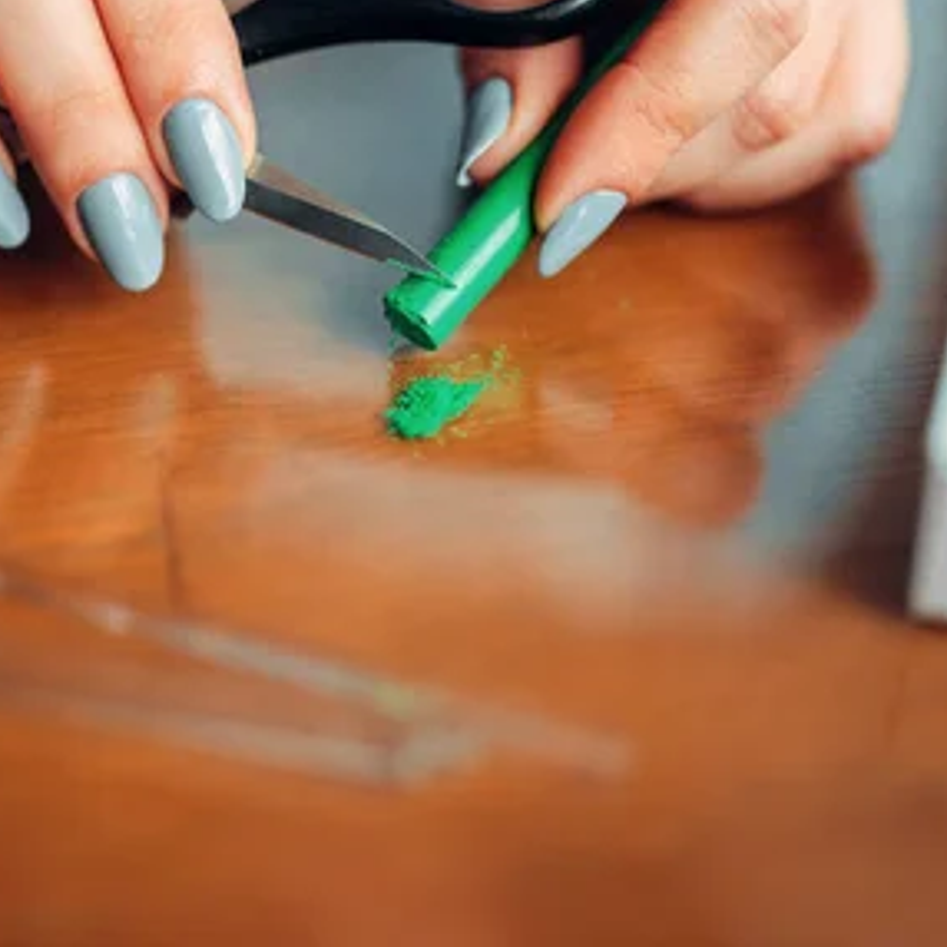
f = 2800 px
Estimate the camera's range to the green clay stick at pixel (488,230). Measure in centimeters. 35.6 cm
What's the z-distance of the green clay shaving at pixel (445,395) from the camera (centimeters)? 34.9 cm
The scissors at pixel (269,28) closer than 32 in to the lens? yep
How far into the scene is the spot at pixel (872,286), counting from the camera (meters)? 0.371 m
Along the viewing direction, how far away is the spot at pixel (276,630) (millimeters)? 318 mm
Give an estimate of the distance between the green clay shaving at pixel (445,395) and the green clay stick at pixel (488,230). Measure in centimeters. 2.3 cm
